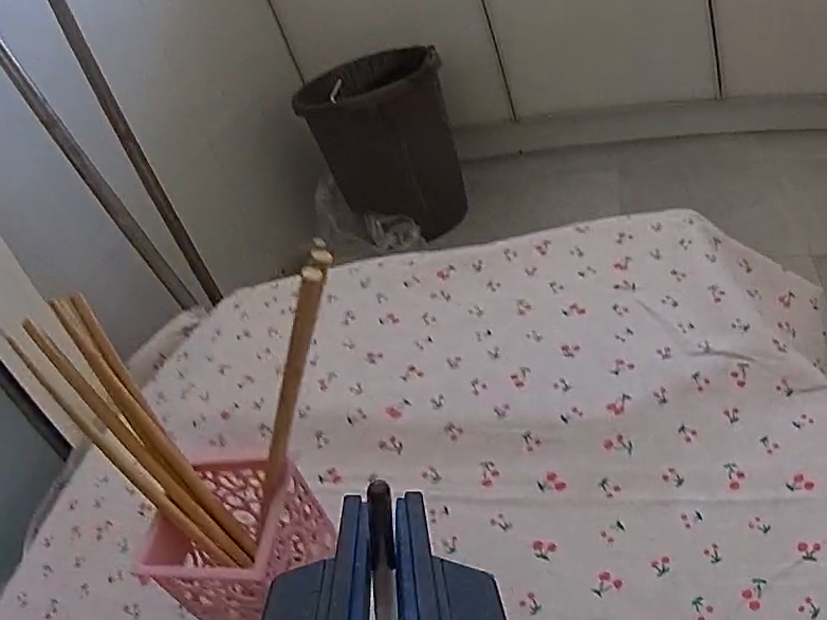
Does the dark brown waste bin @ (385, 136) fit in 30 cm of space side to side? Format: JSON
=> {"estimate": true}
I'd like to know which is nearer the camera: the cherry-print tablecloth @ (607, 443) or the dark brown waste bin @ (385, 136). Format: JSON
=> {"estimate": "cherry-print tablecloth"}
